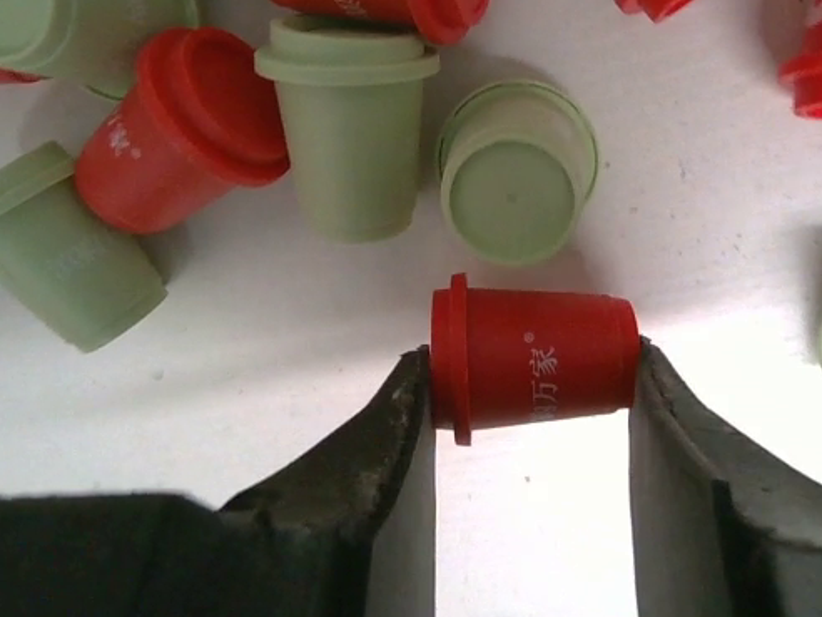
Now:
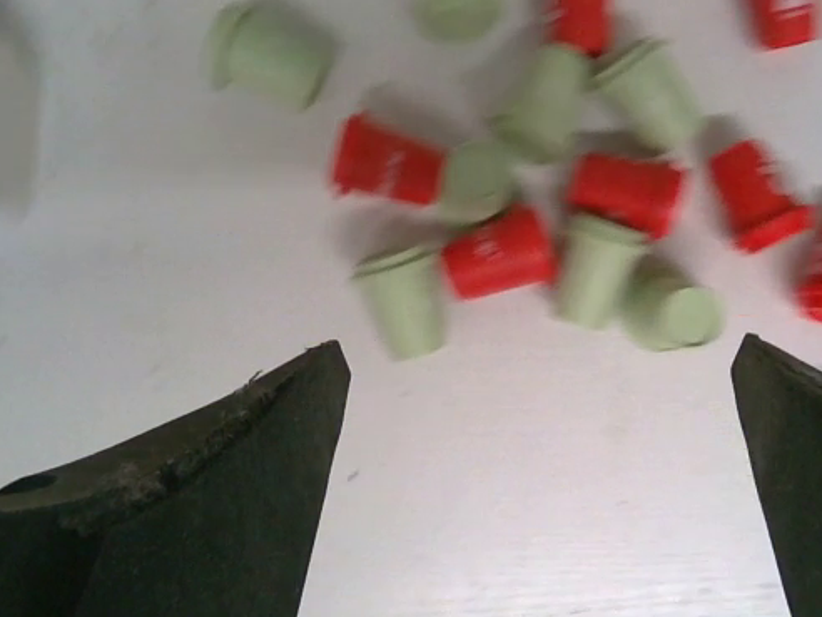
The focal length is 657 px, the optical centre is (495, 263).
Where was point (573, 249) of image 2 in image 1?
[283, 106]
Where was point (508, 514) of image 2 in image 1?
hidden
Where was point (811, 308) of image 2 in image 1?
[809, 106]
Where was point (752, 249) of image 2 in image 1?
[659, 7]
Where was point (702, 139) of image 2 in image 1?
out of view
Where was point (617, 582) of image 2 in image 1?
[546, 584]
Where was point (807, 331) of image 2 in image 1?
out of view
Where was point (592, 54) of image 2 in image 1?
out of view
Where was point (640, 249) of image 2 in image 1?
[412, 69]
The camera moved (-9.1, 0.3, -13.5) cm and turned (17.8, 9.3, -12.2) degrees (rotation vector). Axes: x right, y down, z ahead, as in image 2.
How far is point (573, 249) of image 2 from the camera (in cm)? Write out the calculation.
Same point in image 1: (283, 106)
Lens distortion: small
Without the rotation = (283, 106) rotated by (-17.8, -9.3, 12.2) degrees = (186, 255)
Parallax in x = 186 - 573 = -387 px
Pixels from centre = 186 - 495 = -309 px
Depth = (focal length * move right - pixels from centre * move ahead) / parallax = (657 * (-9.1) - (-309) * (-13.5)) / (-387) = (-5978.7 - 4171.5) / (-387) = -10150.2 / (-387) = 26.2 cm
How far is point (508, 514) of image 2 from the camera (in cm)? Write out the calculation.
Same point in image 1: hidden, so can't triangulate
Estimated depth: about 28.2 cm
